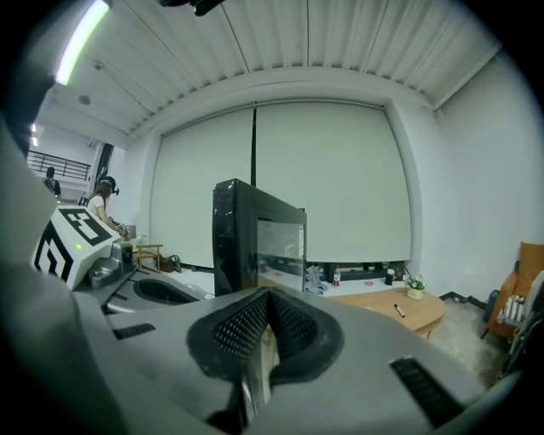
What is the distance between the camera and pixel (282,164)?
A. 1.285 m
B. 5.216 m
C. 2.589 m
A
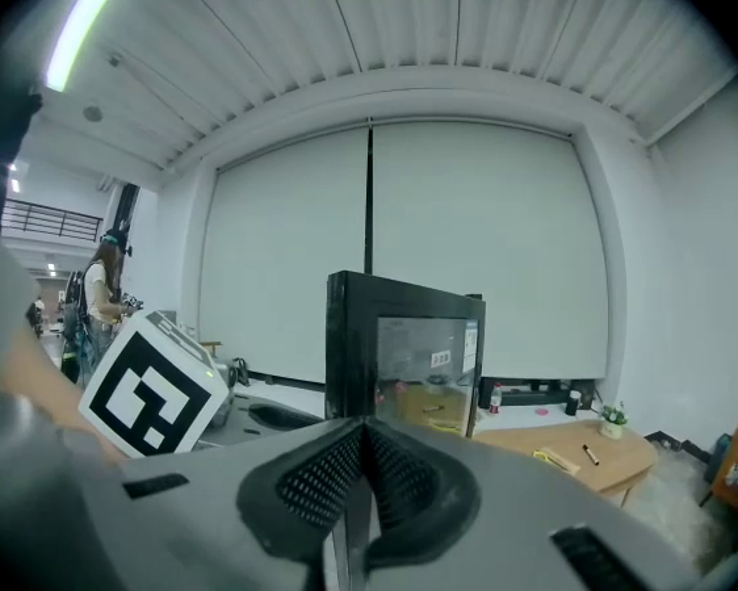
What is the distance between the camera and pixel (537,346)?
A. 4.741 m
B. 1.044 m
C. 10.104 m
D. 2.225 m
B
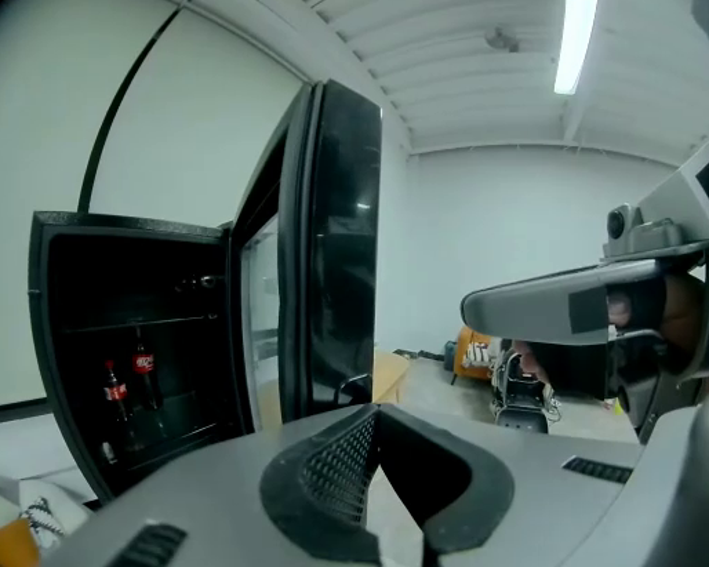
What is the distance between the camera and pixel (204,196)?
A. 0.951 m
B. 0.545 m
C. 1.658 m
A
